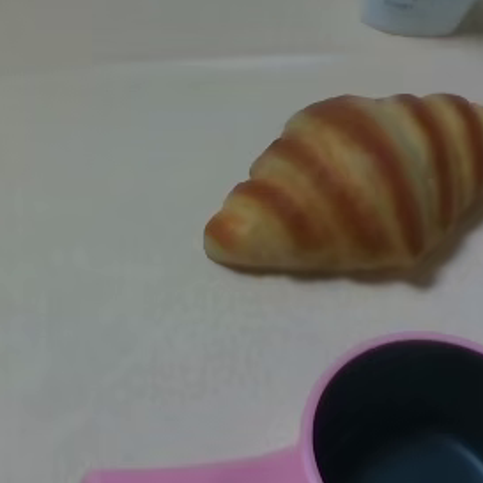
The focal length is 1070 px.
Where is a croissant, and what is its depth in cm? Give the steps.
Pixel: (367, 183)
Edge pixels: (364, 97), (367, 269)
Apparent size = √((367 - 364)² + (269 - 97)²) = 172 px
True size ≈ 6.7 cm
Depth = focal length × true size / apparent size = 1070 × 6.7 / 172 = 41.7 cm
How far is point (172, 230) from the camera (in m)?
0.441
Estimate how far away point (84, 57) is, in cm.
50.2
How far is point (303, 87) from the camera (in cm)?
49.2
